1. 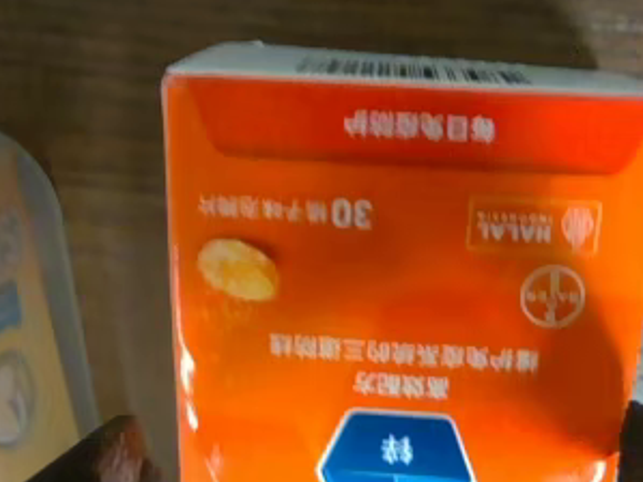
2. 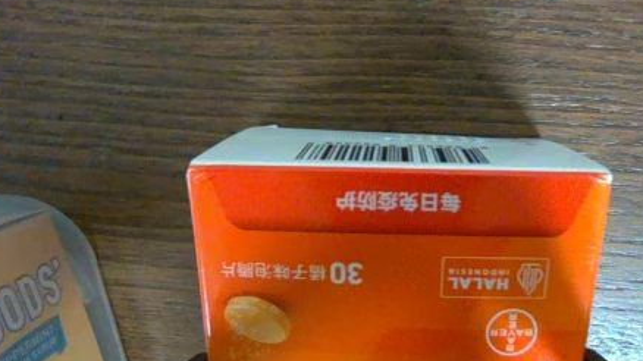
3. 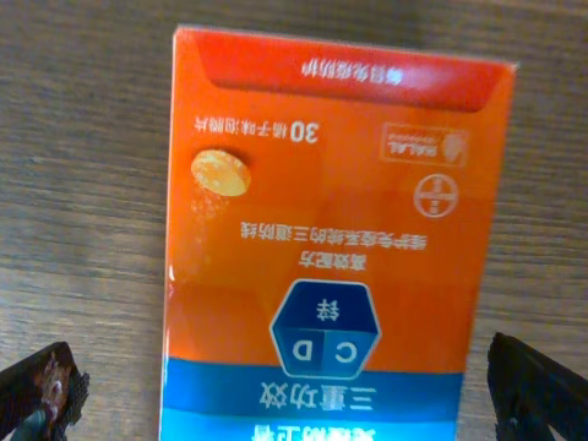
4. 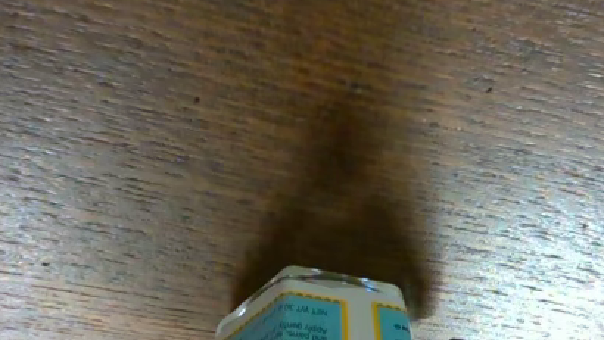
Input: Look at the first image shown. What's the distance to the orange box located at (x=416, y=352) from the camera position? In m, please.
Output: 0.099 metres
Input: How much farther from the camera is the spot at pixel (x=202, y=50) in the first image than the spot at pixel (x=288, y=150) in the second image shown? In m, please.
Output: 0.031 metres
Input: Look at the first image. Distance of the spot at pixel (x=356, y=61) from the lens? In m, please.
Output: 0.106 metres
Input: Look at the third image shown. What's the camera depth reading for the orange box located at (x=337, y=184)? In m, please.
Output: 0.078 metres
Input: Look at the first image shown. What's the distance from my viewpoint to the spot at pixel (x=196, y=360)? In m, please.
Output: 0.103 metres
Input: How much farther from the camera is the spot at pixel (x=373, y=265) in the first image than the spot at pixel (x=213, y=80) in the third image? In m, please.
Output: 0.024 metres
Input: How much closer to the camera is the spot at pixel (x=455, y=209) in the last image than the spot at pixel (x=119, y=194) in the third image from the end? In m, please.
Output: 0.040 metres
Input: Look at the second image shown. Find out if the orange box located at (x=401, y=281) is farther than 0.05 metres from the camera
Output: yes
